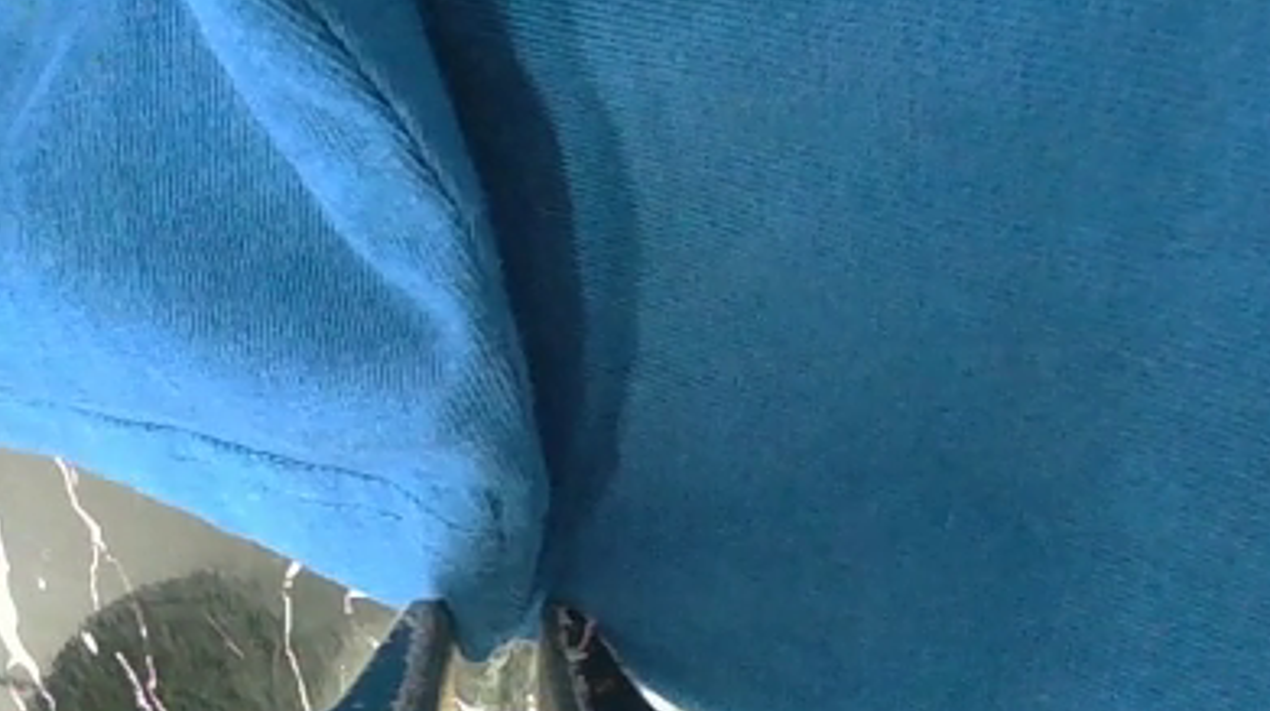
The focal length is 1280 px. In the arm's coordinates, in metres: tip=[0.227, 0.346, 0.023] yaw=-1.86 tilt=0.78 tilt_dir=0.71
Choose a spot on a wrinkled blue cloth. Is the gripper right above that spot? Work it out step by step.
Wrinkled blue cloth: at (836, 180)
Where the gripper would land: (491, 634)
Offset right in the image ≈ 0.034 m
Offset up in the image ≈ 0.058 m
Image right, in the arm's axes = (cos(yaw), sin(yaw)) = (cos(-1.86), sin(-1.86)) = (-0.285, -0.958)
Image up, in the arm's axes = (-sin(yaw), cos(yaw)) = (0.958, -0.285)
Move = offset right · image right + offset up · image up = 0.034 · (-0.285, -0.958) + 0.058 · (0.958, -0.285) = (0.046, -0.049) m
Goal = tip + move = (0.227, 0.346) + (0.046, -0.049) = (0.273, 0.297) m
Length of the move = √(0.046² + (-0.049)²) = 0.067 m
Lined up (within 0.02 m)? 0.067 ≥ 0.02, so no
